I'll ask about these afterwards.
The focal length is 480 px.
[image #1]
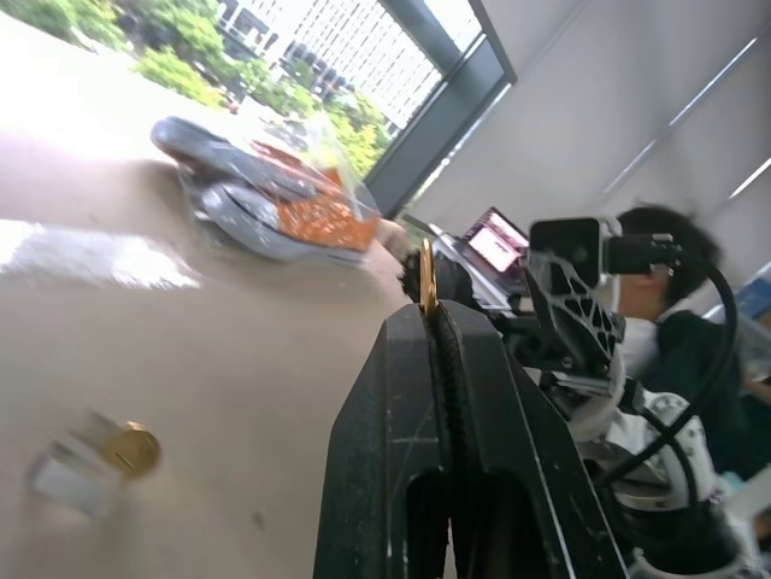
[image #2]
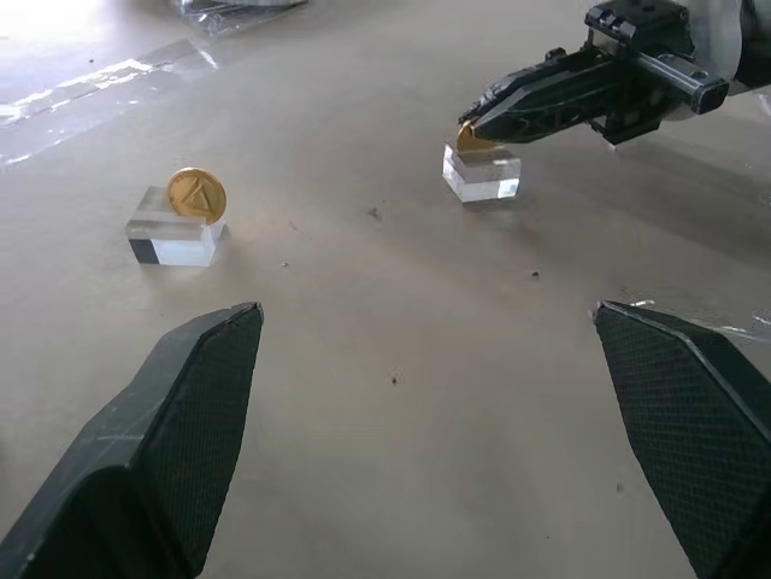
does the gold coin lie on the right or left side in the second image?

left

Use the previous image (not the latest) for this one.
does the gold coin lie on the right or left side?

left

